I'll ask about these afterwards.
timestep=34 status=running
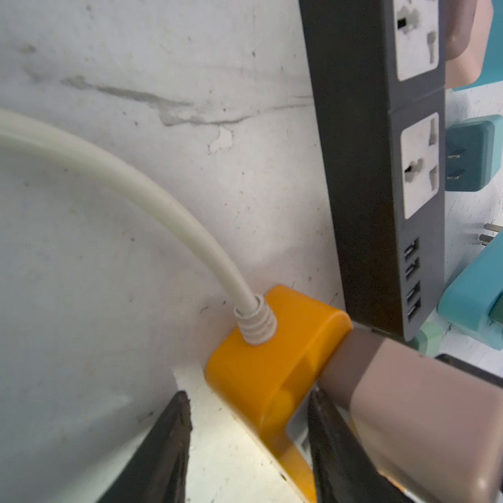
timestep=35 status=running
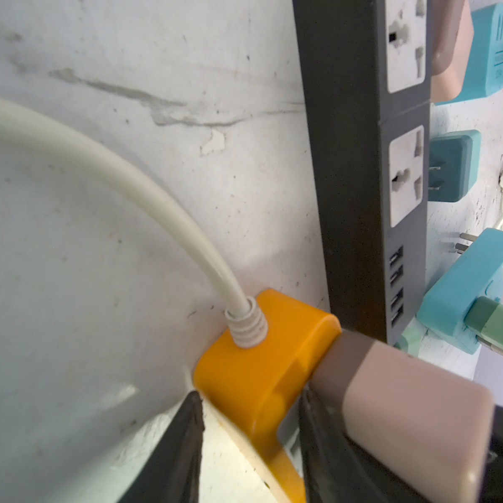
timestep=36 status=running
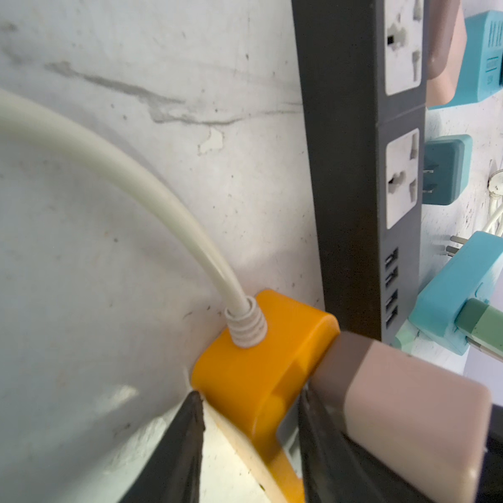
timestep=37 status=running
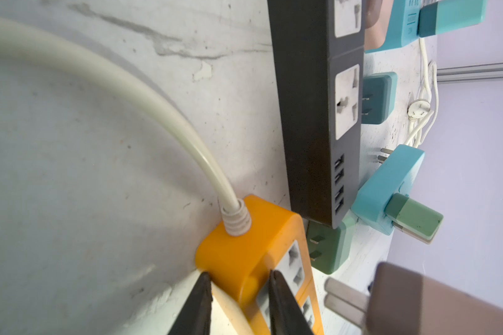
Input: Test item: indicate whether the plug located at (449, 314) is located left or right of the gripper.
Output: right
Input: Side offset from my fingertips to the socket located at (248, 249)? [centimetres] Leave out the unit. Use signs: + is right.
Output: 0.4
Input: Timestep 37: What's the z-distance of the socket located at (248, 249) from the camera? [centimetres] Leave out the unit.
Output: 9.2
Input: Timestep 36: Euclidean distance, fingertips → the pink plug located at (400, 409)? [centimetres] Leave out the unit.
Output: 4.6
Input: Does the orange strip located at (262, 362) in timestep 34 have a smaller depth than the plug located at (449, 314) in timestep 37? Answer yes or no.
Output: No
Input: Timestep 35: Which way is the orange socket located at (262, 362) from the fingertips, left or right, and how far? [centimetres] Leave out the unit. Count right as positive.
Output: 0.4
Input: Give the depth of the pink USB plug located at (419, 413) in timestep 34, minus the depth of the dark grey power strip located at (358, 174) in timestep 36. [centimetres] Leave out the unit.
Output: -3.8
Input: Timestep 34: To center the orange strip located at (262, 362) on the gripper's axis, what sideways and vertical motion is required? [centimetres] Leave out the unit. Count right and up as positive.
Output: 0.4, 1.4
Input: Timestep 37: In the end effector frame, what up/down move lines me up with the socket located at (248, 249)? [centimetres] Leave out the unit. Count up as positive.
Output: 1.6
